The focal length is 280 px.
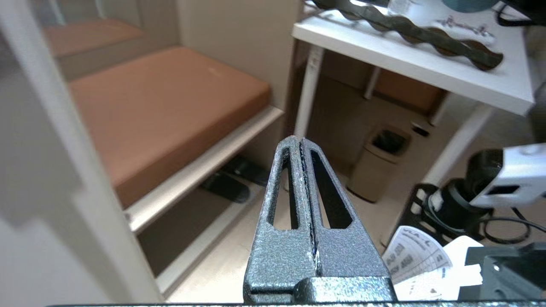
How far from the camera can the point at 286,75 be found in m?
0.884

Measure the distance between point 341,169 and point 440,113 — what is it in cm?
79.1

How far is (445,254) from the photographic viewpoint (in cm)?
24.9

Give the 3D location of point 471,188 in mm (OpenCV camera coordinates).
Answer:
(345, 52, 474)

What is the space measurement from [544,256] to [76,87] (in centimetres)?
97.1

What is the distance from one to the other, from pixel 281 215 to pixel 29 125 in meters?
0.960

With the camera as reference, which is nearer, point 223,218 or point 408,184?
point 223,218

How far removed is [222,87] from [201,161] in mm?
264

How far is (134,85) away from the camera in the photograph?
807 mm

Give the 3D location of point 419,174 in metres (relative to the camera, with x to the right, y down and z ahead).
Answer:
(0.740, 0.079, 1.382)

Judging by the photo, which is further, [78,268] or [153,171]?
[153,171]

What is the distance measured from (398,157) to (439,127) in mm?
857

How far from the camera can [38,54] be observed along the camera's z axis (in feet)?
0.794

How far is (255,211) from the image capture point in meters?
1.137

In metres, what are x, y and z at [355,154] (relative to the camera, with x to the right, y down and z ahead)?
(0.436, -0.022, 1.447)

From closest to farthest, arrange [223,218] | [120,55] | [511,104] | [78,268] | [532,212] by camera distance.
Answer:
[78,268], [511,104], [120,55], [223,218], [532,212]

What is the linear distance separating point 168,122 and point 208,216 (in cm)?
44.4

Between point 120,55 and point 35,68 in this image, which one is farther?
point 120,55

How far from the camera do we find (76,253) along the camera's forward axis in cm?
36.5

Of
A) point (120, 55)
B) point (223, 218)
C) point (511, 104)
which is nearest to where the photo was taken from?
point (511, 104)

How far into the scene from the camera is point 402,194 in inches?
50.23

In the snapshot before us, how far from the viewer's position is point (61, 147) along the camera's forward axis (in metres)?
0.292

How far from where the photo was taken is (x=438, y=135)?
162.5 cm
